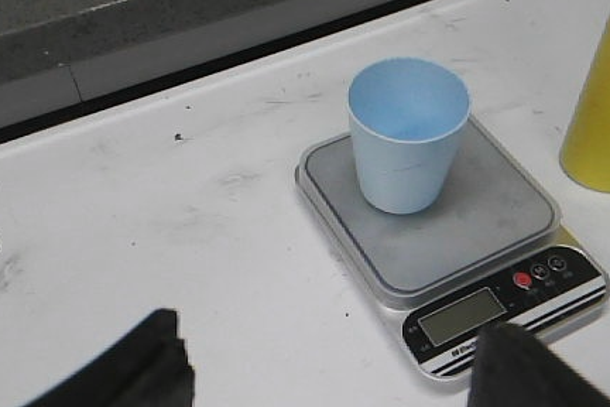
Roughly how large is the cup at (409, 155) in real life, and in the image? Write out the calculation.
Actual size ~ 9.9 cm
Endpoints: (409, 58), (409, 212)
Size in the image = 212 - 58 = 154 px
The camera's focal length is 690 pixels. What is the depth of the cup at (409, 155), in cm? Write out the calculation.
Depth = focal length * actual size / size in the image = 690 * 9.9 / 154 = 44.4 cm
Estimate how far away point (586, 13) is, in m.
0.673
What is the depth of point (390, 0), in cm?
66.9
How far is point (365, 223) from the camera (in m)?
0.459
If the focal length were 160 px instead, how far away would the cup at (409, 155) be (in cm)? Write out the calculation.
Depth = focal length * actual size / size in the image = 160 * 9.9 / 154 = 10.3 cm
